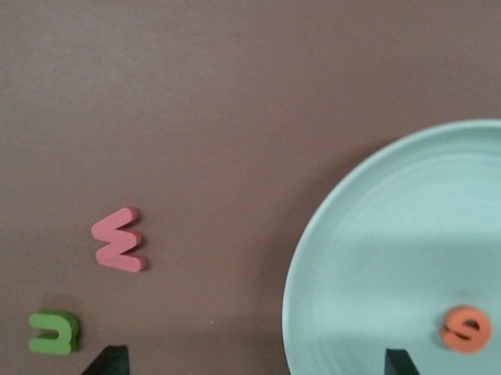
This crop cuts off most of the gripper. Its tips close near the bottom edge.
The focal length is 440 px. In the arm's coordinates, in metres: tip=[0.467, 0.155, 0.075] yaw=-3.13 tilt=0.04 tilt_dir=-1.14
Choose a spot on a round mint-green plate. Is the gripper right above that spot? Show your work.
Round mint-green plate: pixel (500, 217)
Going straight down, the gripper lands at: (271, 295)
Gap right in the picture ≈ 0.126 m
Gap up in the picture ≈ 0.044 m
Picture right, in the arm's axes = (cos(yaw), sin(yaw)) = (cos(-3.13), sin(-3.13)) = (-1.000, -0.012)
Picture up, in the arm's axes = (-sin(yaw), cos(yaw)) = (0.012, -1.000)
Move = gap right · picture right + gap up · picture up = 0.126 · (-1.000, -0.012) + 0.044 · (0.012, -1.000) = (-0.125, -0.046) m
Target = tip + move = (0.467, 0.155) + (-0.125, -0.046) = (0.342, 0.109) m
Length of the move = √((-0.125)² + (-0.046)²) = 0.133 m
Lined up (within 0.02 m)? 0.133 ≥ 0.02, so no
